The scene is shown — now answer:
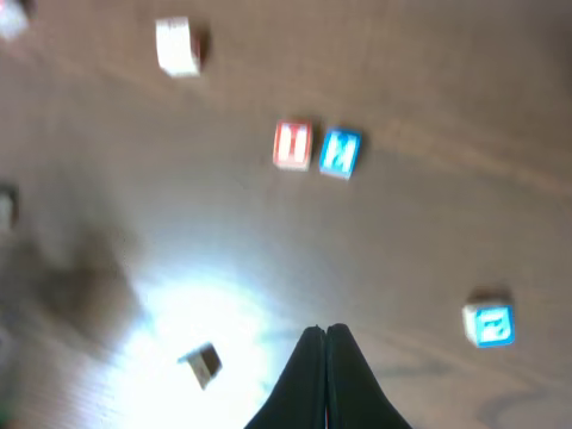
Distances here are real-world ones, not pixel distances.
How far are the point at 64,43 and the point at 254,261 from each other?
294 millimetres

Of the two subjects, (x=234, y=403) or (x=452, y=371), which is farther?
(x=234, y=403)

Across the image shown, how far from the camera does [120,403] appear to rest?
387 mm

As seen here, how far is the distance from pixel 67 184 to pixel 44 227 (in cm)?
4.8

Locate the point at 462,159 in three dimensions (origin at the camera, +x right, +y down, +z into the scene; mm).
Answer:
(167, -52, 350)

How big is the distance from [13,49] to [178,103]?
7.20 inches

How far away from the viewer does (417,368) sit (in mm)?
348

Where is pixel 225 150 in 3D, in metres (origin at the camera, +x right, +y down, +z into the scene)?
(-0.057, -0.062, 0.382)

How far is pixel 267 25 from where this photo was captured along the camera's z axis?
15.02 inches

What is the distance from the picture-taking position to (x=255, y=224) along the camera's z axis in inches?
14.78

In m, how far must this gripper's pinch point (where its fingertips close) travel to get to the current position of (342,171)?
0.26

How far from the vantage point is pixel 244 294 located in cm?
37.4

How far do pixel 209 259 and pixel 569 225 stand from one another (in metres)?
0.34

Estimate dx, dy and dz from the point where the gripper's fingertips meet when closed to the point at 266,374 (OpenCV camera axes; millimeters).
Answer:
(-26, 117, 273)

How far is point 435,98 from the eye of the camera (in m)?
0.36

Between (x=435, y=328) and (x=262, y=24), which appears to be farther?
(x=262, y=24)

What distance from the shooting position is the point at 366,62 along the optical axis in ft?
1.20

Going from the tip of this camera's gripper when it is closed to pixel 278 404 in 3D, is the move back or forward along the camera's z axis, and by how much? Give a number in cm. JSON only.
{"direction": "back", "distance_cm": 3.3}

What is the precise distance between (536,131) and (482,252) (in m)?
0.12

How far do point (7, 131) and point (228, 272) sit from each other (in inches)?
10.54

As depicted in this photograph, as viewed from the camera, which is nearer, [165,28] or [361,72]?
[361,72]

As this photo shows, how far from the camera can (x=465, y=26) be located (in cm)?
35.4

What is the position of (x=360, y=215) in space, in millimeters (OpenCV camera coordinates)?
(71, 1, 361)

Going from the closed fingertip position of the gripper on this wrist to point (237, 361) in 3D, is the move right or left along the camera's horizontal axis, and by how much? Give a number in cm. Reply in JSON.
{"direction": "left", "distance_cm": 5.3}

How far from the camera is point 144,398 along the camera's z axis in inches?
15.12
